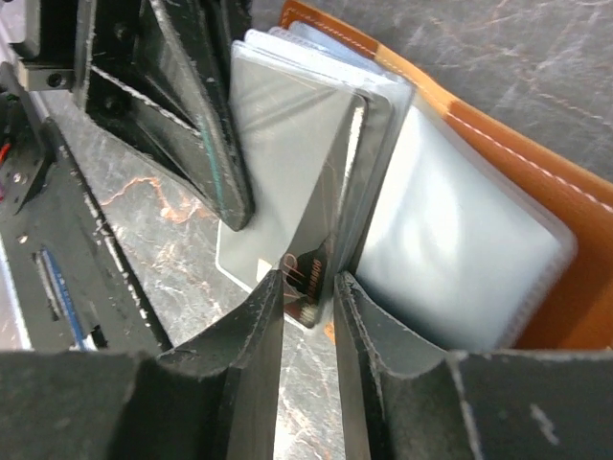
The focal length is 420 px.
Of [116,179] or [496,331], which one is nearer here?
[496,331]

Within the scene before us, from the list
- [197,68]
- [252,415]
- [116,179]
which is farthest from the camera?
[116,179]

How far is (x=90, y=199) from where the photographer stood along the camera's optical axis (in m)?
0.30

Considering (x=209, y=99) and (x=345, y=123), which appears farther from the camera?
(x=209, y=99)

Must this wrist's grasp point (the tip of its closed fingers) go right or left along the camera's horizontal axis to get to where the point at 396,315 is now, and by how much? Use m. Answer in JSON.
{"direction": "right", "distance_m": 0.026}

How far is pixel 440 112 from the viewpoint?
11.0cm

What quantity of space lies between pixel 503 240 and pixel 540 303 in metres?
0.02

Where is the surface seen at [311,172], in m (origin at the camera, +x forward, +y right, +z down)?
(0.132, 0.002, -0.018)

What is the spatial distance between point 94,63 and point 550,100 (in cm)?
16.0

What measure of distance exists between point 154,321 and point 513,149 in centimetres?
20.6

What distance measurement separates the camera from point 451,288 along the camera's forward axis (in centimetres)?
10.9

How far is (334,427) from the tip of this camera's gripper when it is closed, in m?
0.06

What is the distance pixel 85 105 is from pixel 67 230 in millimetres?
184

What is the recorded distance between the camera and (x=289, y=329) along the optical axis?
0.18 m

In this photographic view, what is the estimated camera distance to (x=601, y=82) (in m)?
0.12

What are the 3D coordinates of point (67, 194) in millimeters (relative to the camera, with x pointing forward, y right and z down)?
(325, -187, -28)

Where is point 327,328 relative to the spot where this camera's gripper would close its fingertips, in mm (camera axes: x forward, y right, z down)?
(16, 8, 22)

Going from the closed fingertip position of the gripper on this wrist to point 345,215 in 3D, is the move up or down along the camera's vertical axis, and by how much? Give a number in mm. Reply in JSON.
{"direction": "up", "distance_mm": 22}

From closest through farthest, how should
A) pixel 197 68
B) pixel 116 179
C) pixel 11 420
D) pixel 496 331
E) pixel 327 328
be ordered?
pixel 11 420, pixel 496 331, pixel 197 68, pixel 327 328, pixel 116 179

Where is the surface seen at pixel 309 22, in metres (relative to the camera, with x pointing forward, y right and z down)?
(0.152, 0.001, -0.076)

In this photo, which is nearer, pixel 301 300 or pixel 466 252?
pixel 466 252

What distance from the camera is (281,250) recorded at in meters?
0.15

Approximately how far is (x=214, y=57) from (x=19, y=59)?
0.243 feet

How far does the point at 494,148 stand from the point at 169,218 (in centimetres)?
19.0

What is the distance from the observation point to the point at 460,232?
0.343ft

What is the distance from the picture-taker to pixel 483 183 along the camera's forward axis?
3.91 inches

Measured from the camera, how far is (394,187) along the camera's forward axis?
118mm
